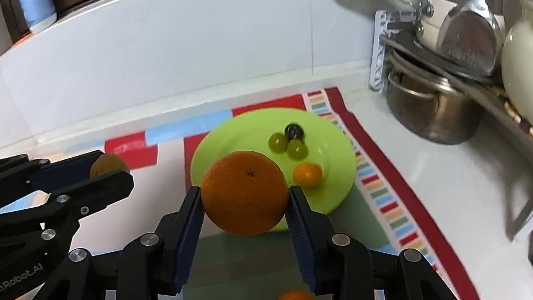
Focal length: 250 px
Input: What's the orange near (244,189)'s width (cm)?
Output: 4.0 cm
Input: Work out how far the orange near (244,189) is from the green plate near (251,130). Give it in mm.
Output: 289 mm
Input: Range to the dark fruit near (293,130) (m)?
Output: 0.351 m
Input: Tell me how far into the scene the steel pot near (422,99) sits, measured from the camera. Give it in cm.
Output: 30.5 cm
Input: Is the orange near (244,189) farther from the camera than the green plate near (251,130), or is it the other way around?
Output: The green plate
